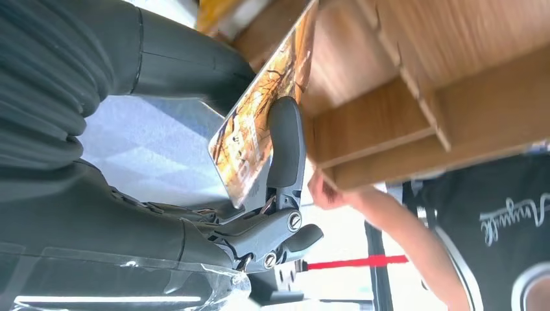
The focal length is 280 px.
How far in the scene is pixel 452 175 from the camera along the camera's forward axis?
0.81m

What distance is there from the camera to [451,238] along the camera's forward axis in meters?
0.76

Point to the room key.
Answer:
(259, 139)

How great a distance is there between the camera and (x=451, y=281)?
0.68m

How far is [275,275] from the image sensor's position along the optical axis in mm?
1201

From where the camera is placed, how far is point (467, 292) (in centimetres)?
67.5
